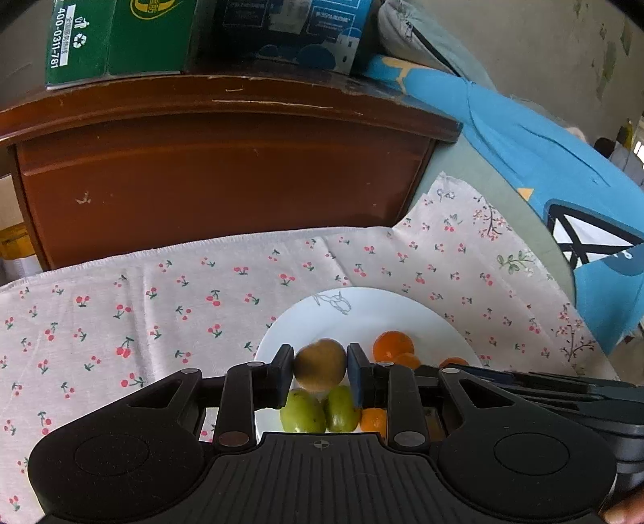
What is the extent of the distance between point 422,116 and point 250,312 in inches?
10.23

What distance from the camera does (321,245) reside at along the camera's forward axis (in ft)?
1.065

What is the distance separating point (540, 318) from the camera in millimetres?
256

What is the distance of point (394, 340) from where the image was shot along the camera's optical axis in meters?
0.224

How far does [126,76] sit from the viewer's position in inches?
5.37

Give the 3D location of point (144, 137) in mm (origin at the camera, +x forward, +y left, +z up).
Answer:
(182, 137, 108)

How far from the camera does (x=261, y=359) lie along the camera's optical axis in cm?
20.1

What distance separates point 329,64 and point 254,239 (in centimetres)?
30.7

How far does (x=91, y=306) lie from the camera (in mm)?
198

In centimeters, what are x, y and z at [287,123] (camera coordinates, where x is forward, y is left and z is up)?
(23.2, 3.1, 13.3)

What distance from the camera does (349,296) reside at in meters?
0.267

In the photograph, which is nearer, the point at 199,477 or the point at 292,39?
the point at 199,477

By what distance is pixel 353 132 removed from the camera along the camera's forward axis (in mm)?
269

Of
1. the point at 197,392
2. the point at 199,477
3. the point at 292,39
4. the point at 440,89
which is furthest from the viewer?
the point at 292,39

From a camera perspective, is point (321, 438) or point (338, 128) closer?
point (321, 438)

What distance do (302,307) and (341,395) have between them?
8.6 centimetres

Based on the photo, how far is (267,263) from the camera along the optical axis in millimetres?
289

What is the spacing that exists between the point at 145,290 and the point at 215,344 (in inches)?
3.24

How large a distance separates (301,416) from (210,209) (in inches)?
7.93

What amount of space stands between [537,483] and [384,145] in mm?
320

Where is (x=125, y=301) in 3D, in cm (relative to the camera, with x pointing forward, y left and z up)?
(21.4, 16.7, -1.9)

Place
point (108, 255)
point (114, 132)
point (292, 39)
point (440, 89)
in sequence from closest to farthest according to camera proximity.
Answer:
point (114, 132) < point (108, 255) < point (440, 89) < point (292, 39)

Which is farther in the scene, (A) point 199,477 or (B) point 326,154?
(B) point 326,154
